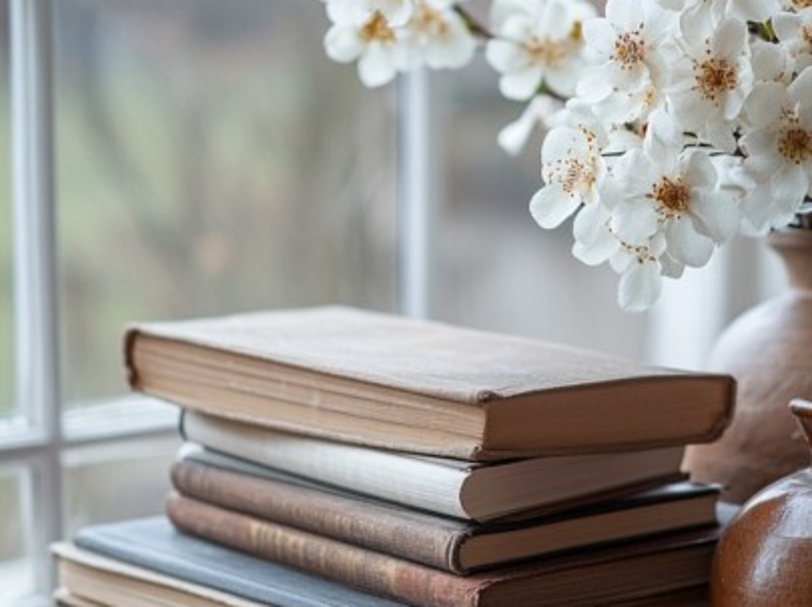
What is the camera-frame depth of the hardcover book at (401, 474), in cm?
99.4
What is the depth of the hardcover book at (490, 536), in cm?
101.5
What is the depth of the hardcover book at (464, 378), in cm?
102.8
